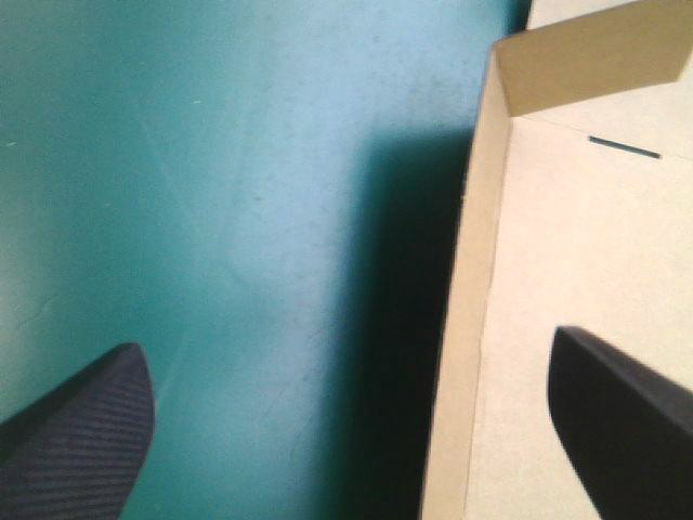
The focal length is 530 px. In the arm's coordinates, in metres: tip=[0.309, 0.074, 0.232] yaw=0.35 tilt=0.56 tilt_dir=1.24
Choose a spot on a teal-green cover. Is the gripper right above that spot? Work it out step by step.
Teal-green cover: at (217, 218)
Spot straight below the gripper: (228, 319)
Error right in the image ~ -0.004 m
Error up in the image ~ 0.049 m
Image right, in the arm's axes = (cos(yaw), sin(yaw)) = (cos(0.35), sin(0.35)) = (0.939, 0.343)
Image up, in the arm's axes = (-sin(yaw), cos(yaw)) = (-0.343, 0.939)
Move = error right * image right + error up * image up = -0.004 * (0.939, 0.343) + 0.049 * (-0.343, 0.939) = (-0.021, 0.045) m
New position = tip + move = (0.309, 0.074) + (-0.021, 0.045) = (0.288, 0.119) m
Distance to move = sqrt((-0.021)**2 + 0.045**2) = 0.050 m
Lined up (within 0.02 m)? 0.050 >= 0.02, so no
